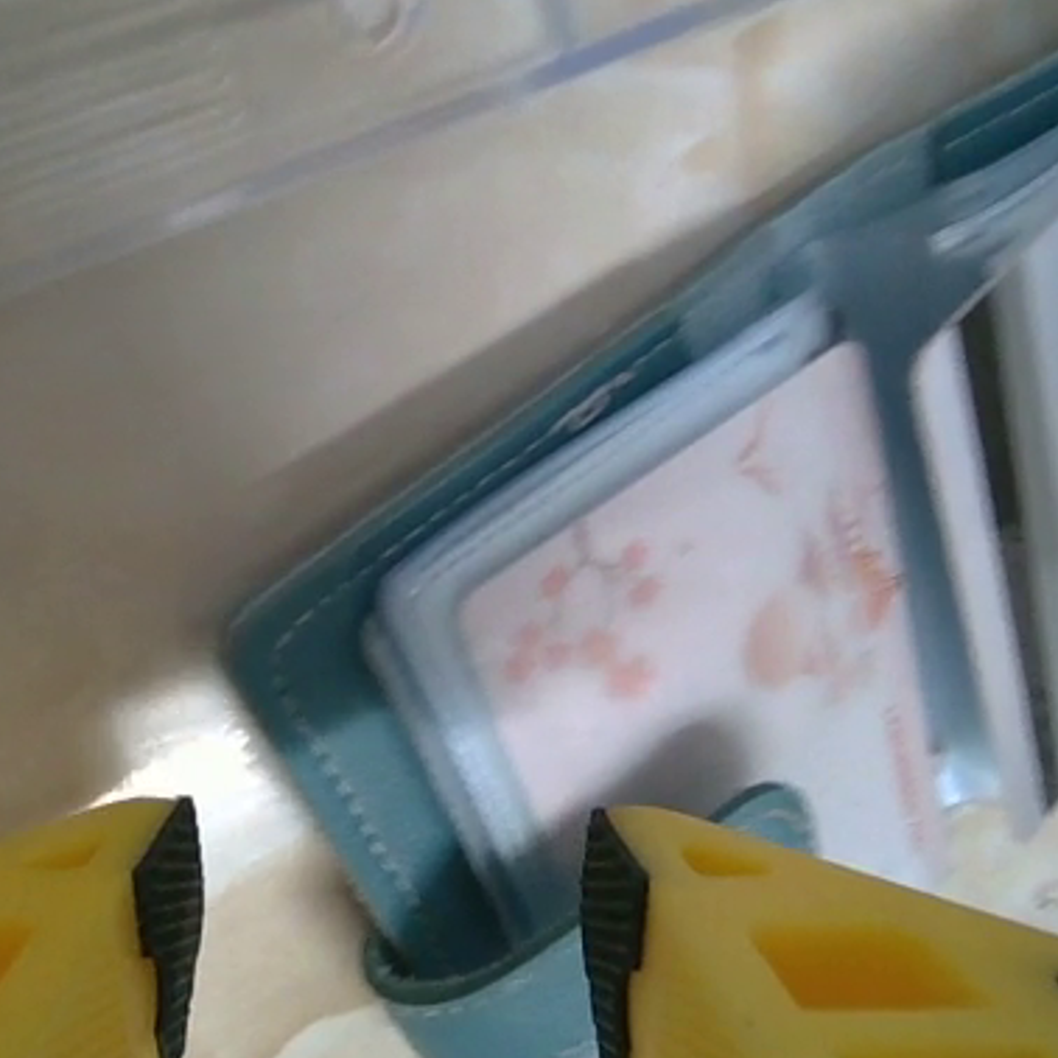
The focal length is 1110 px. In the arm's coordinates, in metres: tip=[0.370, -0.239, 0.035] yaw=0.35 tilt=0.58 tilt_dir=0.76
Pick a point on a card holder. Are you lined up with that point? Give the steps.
Card holder: pixel (897, 247)
Going straight down, the gripper lands at: (336, 799)
Error right in the image: about 0.062 m
Error up in the image: about 0.050 m
Image right, in the arm's axes = (cos(yaw), sin(yaw)) = (cos(0.35), sin(0.35)) = (0.939, 0.343)
Image up, in the arm's axes = (-sin(yaw), cos(yaw)) = (-0.343, 0.939)
Move = error right * image right + error up * image up = 0.062 * (0.939, 0.343) + 0.050 * (-0.343, 0.939) = (0.041, 0.068) m
Target = tip + move = (0.370, -0.239) + (0.041, 0.068) = (0.411, -0.171) m
Distance to move = sqrt(0.041^2 + 0.068^2) = 0.079 m
Lined up (within 0.02 m)? 0.079 >= 0.02, so no
